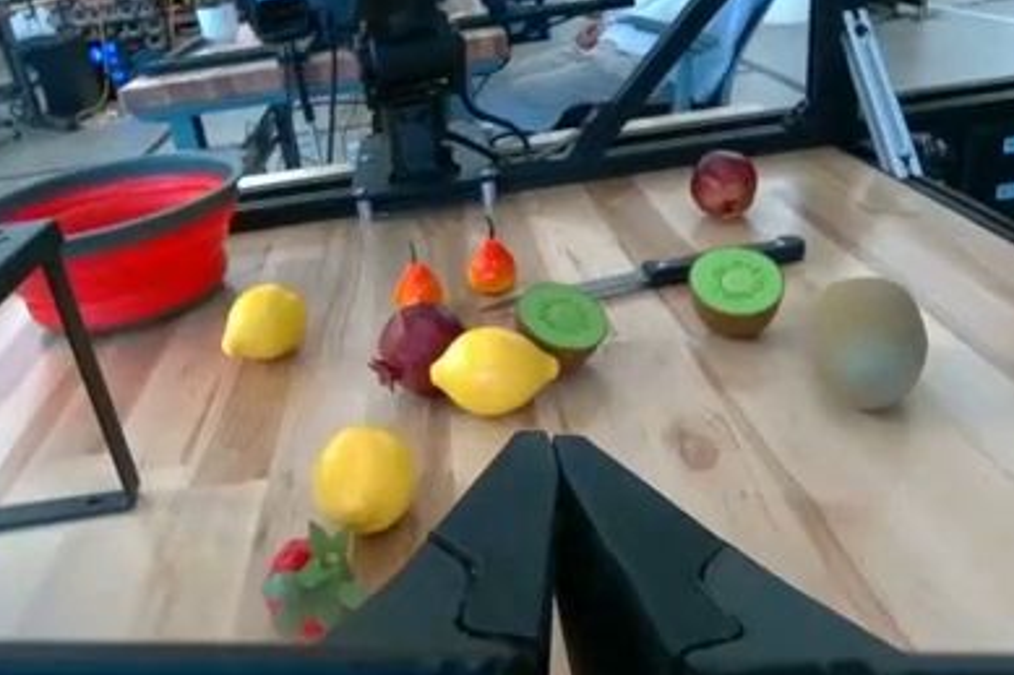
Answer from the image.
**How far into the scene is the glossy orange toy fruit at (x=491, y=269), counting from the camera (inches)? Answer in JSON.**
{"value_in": 21.5}

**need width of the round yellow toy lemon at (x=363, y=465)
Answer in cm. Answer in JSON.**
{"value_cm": 4.2}

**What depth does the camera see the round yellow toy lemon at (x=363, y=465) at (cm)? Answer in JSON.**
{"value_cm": 34.6}

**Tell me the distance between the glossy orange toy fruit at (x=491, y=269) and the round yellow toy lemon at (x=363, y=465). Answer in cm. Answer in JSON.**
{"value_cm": 23.1}

